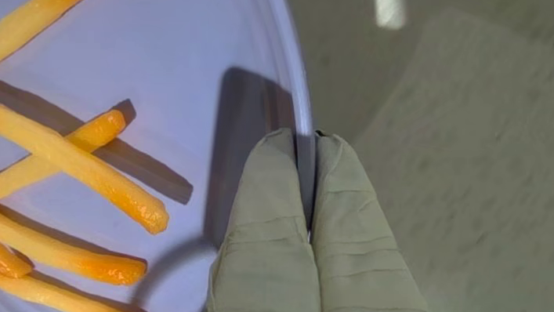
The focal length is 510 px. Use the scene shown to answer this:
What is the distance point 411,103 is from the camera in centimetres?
18.2

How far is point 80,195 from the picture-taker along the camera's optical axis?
18.0 centimetres

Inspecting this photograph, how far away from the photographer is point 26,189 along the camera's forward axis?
0.604 feet

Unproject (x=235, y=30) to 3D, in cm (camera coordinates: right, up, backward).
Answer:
(-1.2, 3.6, -14.8)

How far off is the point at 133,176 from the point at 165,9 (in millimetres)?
57

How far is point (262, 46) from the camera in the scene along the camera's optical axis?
0.474 ft

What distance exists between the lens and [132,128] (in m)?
0.169

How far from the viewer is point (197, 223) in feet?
0.542

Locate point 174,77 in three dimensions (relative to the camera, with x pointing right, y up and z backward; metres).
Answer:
(-0.033, 0.025, -0.160)

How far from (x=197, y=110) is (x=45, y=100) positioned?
0.063 metres

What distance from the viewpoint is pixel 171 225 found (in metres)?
0.170

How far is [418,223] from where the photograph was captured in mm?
191

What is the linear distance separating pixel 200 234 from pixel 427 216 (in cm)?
8.4

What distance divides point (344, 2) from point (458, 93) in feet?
0.165

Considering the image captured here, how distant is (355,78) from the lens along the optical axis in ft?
0.613

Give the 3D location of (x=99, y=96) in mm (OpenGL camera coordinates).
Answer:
(-62, 21, -172)

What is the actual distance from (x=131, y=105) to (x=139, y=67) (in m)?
0.013

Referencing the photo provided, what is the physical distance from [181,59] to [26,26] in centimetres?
5.8
